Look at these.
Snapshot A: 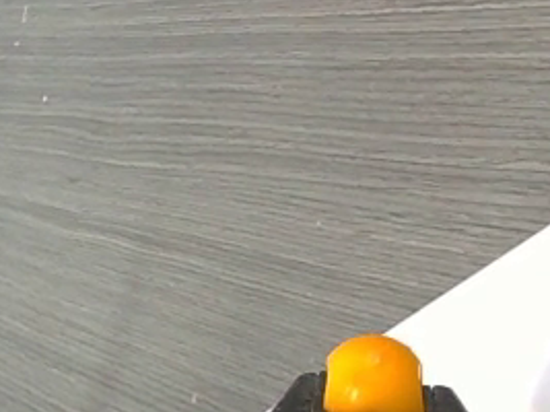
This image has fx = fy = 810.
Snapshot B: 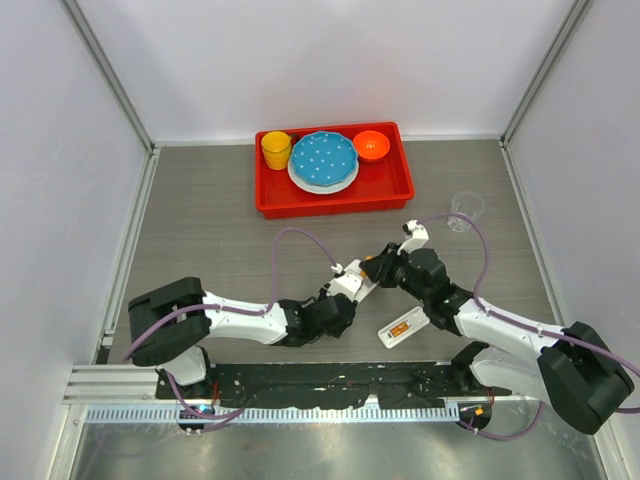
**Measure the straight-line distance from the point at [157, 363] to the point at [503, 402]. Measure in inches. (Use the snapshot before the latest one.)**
6.7 inches

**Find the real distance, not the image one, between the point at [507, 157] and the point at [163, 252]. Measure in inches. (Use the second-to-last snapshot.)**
6.3 inches

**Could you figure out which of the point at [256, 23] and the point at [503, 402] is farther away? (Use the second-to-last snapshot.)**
the point at [256, 23]

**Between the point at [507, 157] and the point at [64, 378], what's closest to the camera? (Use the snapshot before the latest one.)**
the point at [507, 157]

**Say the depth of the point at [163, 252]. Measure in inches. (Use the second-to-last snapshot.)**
13.7 inches

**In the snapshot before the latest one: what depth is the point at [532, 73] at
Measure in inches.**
9.7 inches

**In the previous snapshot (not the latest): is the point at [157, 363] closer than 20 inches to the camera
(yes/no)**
yes

